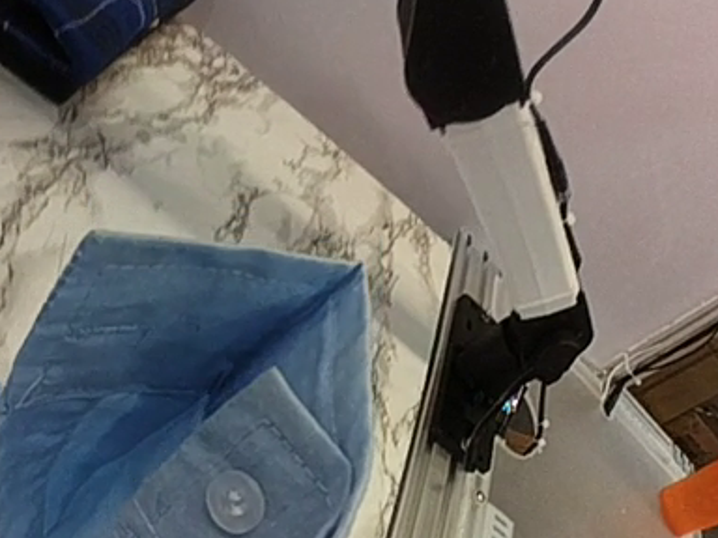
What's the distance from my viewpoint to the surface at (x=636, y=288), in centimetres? about 73.0 centimetres
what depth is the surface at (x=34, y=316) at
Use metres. about 0.325 metres
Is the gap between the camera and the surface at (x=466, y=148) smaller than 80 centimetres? yes
